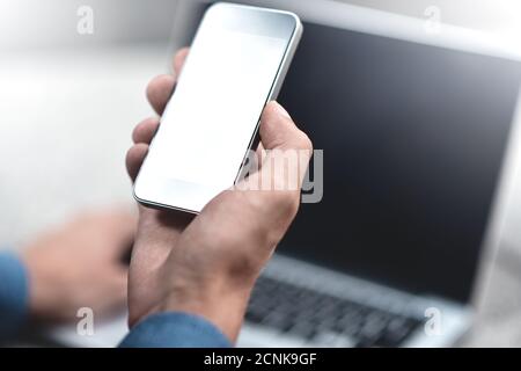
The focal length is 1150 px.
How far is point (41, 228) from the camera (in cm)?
142.5
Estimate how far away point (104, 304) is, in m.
1.21
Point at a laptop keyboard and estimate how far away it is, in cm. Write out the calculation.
Location: (325, 318)
Edge pixels: (251, 302), (409, 334)
Apparent span = √((409 - 251)² + (334 - 302)²) = 161 px
Physical span ≈ 16.0 cm
Depth = focal length × physical span / apparent span = 1150 × 16.0 / 161 = 114.3 cm
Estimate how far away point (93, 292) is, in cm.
125.0
